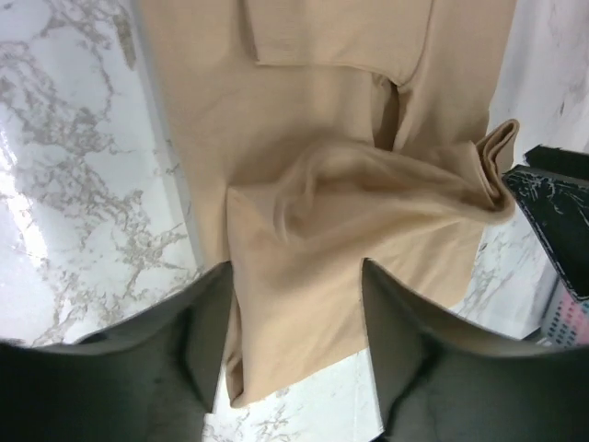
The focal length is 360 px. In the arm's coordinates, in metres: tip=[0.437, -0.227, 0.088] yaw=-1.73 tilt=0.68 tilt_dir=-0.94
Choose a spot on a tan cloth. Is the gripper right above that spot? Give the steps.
Tan cloth: pixel (282, 101)
Going straight down, the gripper lands at: (248, 223)
Offset right in the image: about 0.030 m
Offset up in the image: about 0.058 m
Image right, in the arm's axes = (cos(yaw), sin(yaw)) = (cos(-1.73), sin(-1.73)) = (-0.159, -0.987)
Image up, in the arm's axes = (-sin(yaw), cos(yaw)) = (0.987, -0.159)
Move = offset right * image right + offset up * image up = 0.030 * (-0.159, -0.987) + 0.058 * (0.987, -0.159) = (0.052, -0.039) m
Target = tip + move = (0.437, -0.227) + (0.052, -0.039) = (0.489, -0.266) m
Distance to move = sqrt(0.052^2 + (-0.039)^2) = 0.065 m
Lined up (within 0.02 m)? 0.065 >= 0.02, so no
